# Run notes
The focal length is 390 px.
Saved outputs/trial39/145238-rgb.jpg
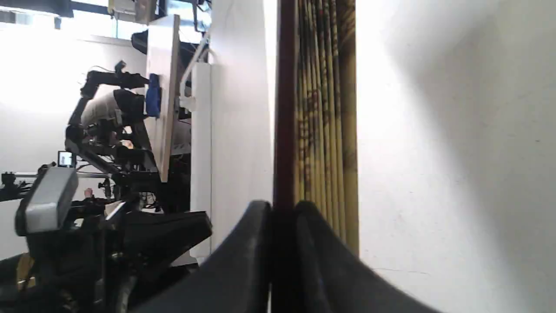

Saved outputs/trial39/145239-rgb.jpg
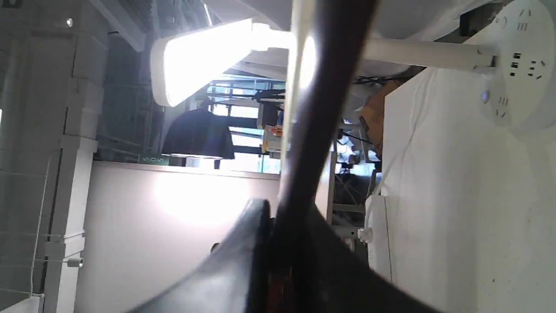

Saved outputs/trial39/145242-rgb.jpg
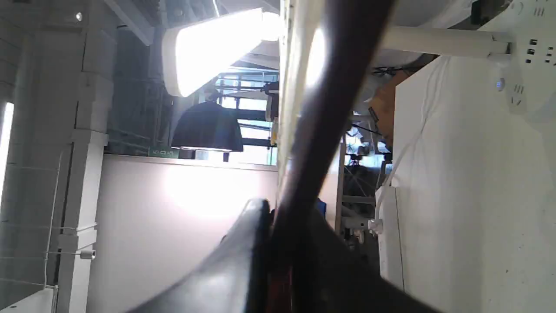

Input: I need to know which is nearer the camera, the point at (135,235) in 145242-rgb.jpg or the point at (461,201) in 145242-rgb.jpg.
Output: the point at (461,201) in 145242-rgb.jpg
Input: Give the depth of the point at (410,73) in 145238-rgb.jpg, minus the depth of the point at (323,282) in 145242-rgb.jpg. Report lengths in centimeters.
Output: 21.0 centimeters
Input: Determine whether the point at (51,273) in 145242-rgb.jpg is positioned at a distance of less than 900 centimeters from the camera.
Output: yes
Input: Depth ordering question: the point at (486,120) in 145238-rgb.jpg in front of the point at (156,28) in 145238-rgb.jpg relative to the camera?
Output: yes
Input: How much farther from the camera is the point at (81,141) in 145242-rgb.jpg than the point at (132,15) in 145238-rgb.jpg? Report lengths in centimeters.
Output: 97.6 centimeters
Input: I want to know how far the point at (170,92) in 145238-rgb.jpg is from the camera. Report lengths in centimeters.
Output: 173.0 centimeters
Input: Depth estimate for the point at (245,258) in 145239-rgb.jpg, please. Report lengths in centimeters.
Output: 8.2 centimeters
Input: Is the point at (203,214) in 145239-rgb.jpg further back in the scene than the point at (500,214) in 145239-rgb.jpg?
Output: yes
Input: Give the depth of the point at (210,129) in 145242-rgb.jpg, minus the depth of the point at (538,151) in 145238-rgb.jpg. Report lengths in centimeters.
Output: 411.0 centimeters
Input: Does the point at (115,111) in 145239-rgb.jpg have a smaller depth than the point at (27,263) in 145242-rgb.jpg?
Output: no
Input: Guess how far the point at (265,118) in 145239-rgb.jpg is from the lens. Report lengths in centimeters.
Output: 364.6 centimeters
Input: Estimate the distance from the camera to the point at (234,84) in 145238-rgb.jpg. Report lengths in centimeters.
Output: 70.2 centimeters
